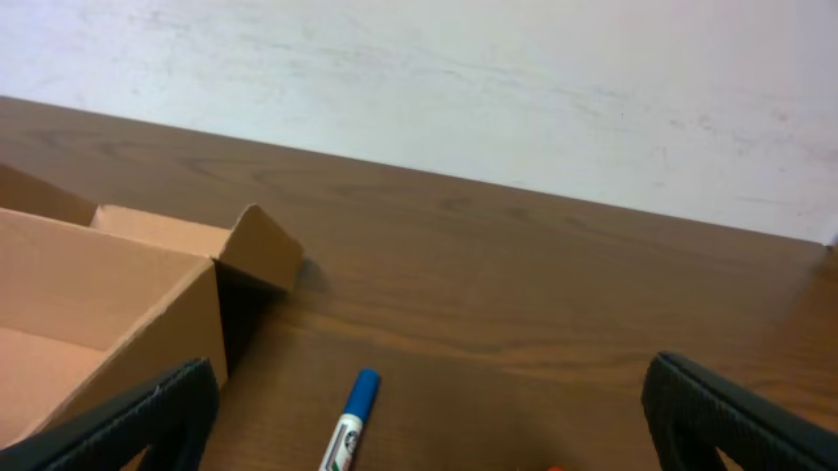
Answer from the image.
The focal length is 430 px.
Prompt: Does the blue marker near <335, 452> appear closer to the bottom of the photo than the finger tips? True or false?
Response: True.

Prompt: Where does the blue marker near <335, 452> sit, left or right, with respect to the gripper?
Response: Looks like left.

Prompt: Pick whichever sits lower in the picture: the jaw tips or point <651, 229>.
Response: In the picture, the jaw tips appear lower than point <651, 229>.

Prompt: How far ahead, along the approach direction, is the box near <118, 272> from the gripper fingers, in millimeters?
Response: 139 millimeters ahead.

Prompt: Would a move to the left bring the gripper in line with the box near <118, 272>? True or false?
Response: true

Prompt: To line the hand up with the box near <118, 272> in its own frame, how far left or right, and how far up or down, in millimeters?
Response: You'd move 172 millimeters left and 50 millimeters down.

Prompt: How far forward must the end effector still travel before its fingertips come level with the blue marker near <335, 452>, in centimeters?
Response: The blue marker near <335, 452> is 9.4 centimeters ahead.

